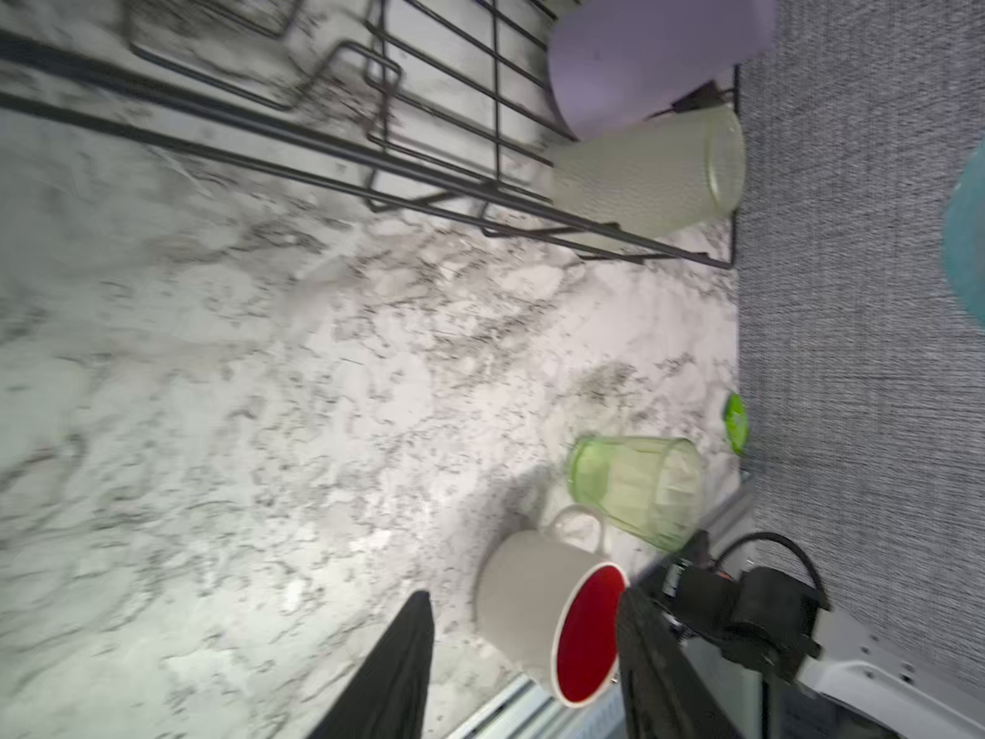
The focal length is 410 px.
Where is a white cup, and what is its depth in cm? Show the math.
Position in the image: (551, 589)
Edge pixels: (513, 661), (605, 557)
Span in the image = sqrt((605 - 513)^2 + (661 - 557)^2) = 139 px
True span ≈ 8.5 cm
Depth = focal length * true span / span in the image = 410 * 8.5 / 139 = 25.1 cm
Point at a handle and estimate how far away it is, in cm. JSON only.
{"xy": [563, 514], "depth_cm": 32.7}
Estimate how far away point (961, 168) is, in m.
0.494
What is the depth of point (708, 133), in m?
0.235
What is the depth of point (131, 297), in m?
0.169
